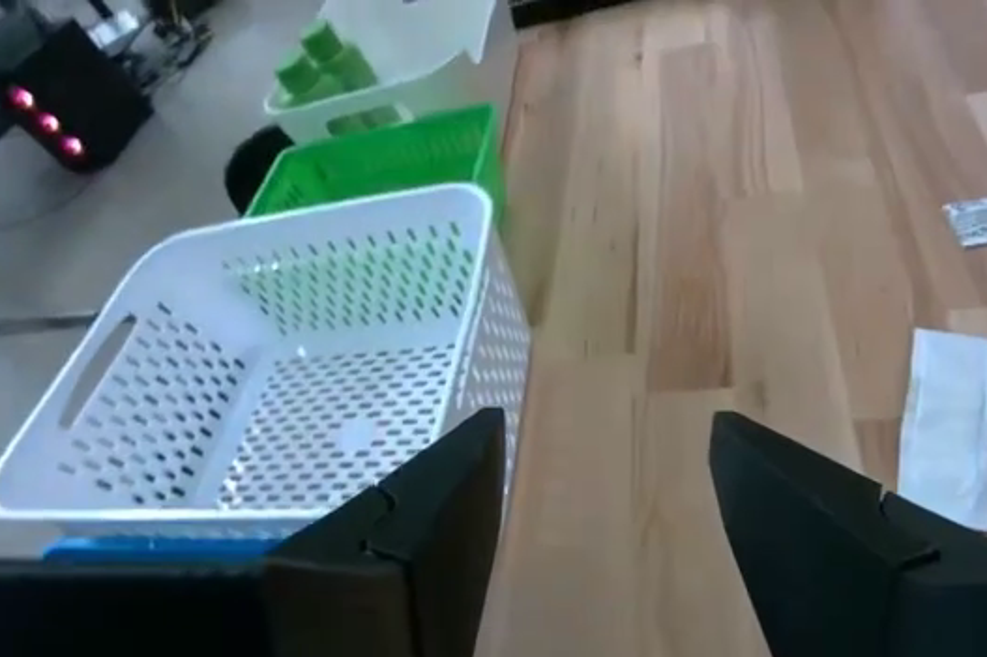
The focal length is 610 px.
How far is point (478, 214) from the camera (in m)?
0.258
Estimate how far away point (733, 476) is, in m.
0.094
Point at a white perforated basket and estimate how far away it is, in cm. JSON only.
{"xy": [309, 334], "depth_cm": 34.7}
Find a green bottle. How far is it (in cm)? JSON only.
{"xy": [338, 57], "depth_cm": 38.7}
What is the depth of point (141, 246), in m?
2.296
